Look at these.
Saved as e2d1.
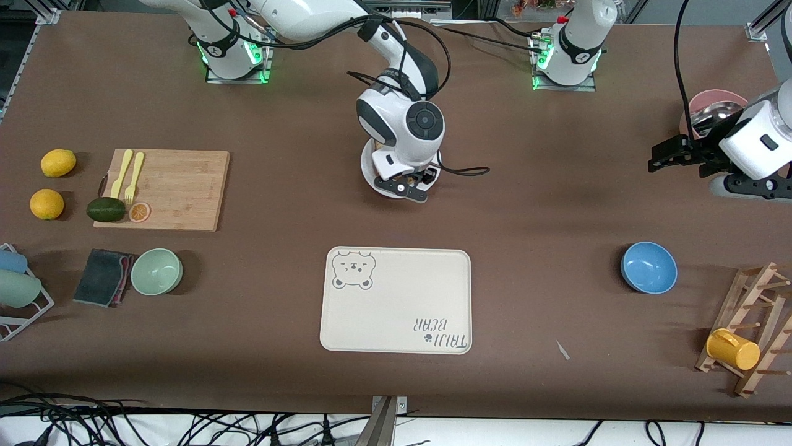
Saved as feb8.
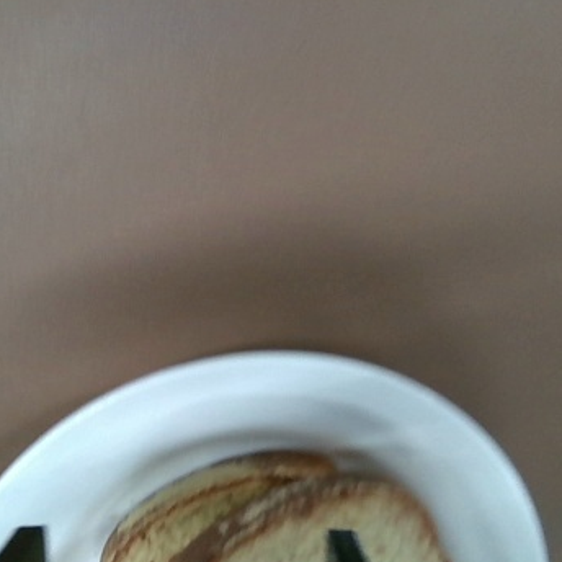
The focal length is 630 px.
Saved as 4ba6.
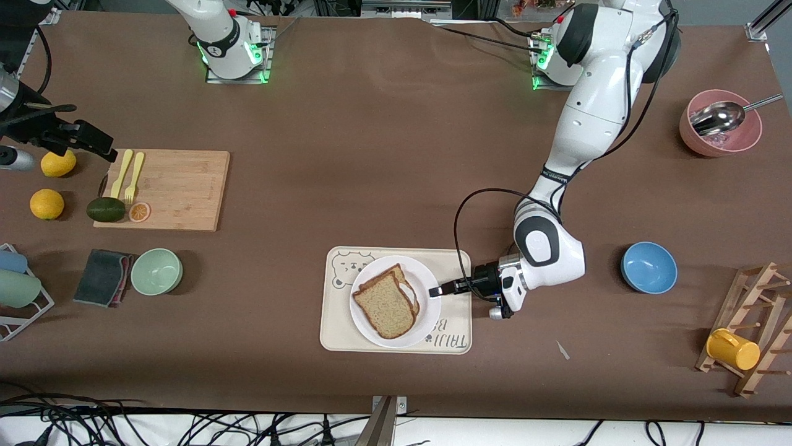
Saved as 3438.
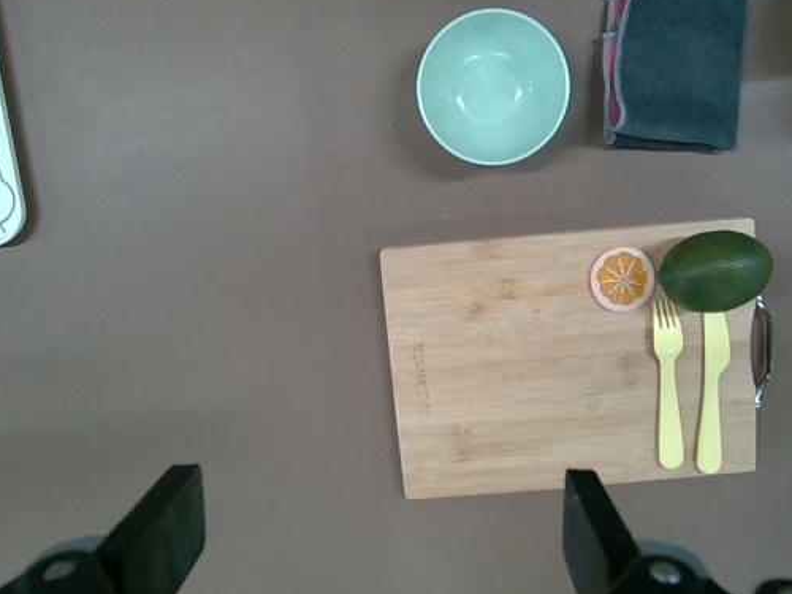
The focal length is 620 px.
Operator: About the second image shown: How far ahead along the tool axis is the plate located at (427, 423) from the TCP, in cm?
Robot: 5.6 cm along the approach axis.
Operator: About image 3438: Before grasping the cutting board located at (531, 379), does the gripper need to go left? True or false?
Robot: false
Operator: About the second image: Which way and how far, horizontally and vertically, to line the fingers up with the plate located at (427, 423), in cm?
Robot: Correction is 7.8 cm to the right and 2.0 cm up.
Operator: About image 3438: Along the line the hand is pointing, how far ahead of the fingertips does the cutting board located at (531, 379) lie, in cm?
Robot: 38.4 cm in the pointing direction.
